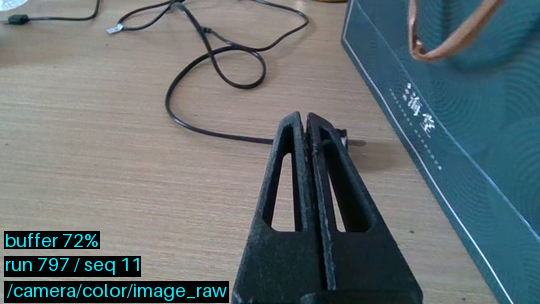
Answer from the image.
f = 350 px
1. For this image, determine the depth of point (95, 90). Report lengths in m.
approx. 0.326 m
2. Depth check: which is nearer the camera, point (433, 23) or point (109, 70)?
point (433, 23)
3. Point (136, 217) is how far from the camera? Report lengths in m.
approx. 0.242 m
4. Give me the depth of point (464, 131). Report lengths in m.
approx. 0.213 m
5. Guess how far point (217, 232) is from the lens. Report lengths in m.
approx. 0.234 m
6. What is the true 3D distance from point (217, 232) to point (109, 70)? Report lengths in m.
approx. 0.214 m
